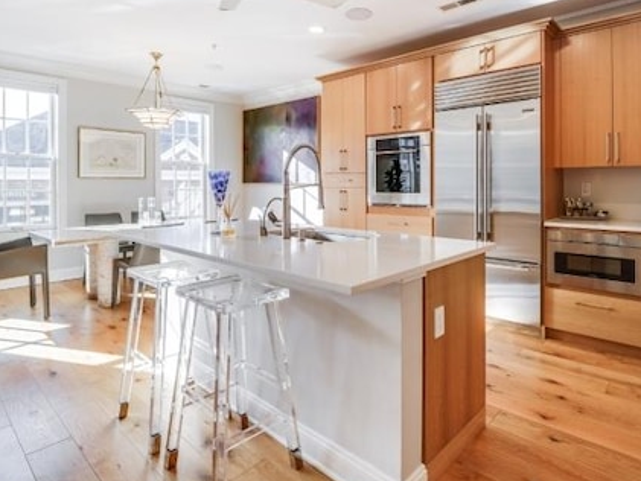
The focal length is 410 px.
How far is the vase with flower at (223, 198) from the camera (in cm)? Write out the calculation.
Edge pixels: (219, 169), (227, 235)
Physical span: about 38.3 cm
Apparent span = sqrt((227 - 219)^2 + (235 - 169)^2) = 66 px
Distance = focal length * physical span / apparent span = 410 * 38.3 / 66 = 237.9 cm
